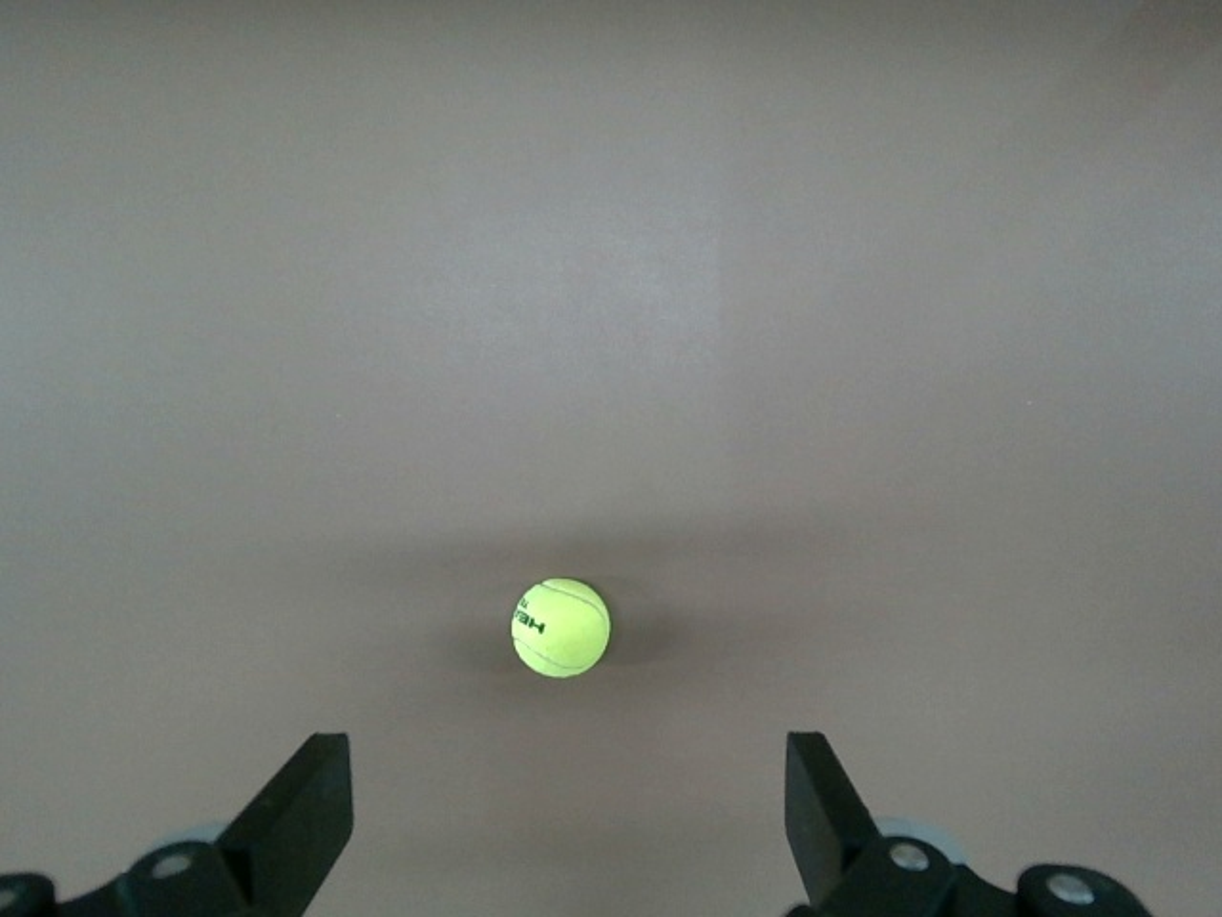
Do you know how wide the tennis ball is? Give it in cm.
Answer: 6.4cm
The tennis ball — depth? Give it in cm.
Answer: 47.4cm
